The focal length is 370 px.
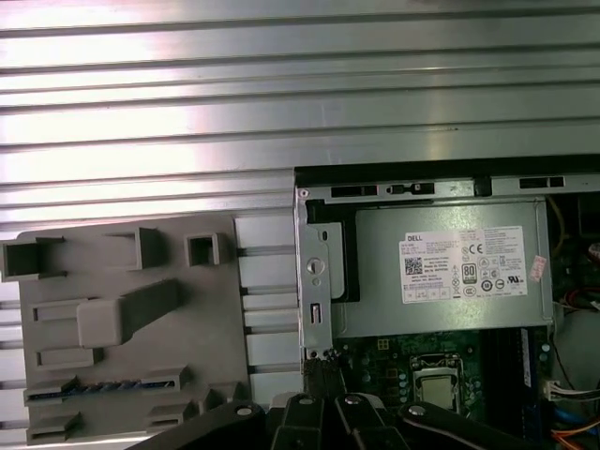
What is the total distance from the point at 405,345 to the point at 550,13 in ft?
1.254

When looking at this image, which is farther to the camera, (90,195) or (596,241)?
(90,195)

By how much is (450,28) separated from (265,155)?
0.238 m

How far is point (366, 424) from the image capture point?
0.323 feet

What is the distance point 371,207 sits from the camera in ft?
0.730

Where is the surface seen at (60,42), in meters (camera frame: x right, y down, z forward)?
(-0.249, -0.194, 0.381)

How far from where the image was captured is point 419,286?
223mm

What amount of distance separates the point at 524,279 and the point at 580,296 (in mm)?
154

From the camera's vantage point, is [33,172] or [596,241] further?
[33,172]

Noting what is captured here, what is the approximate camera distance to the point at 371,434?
0.297ft

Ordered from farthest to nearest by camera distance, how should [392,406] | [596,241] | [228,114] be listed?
1. [228,114]
2. [392,406]
3. [596,241]

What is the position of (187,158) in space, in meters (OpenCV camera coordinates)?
(-0.116, -0.072, 0.379)

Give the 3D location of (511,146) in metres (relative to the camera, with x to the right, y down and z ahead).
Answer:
(0.222, -0.086, 0.386)

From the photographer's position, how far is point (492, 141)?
386 millimetres

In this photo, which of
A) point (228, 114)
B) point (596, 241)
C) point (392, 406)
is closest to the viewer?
point (596, 241)

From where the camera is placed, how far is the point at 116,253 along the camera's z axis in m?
0.368

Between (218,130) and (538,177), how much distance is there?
0.940 ft

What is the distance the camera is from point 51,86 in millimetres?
379

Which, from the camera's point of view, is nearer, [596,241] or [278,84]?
[596,241]

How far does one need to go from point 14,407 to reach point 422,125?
504 millimetres

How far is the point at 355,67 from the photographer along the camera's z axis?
385 millimetres

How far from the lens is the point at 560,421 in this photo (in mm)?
336

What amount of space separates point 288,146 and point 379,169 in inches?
7.31
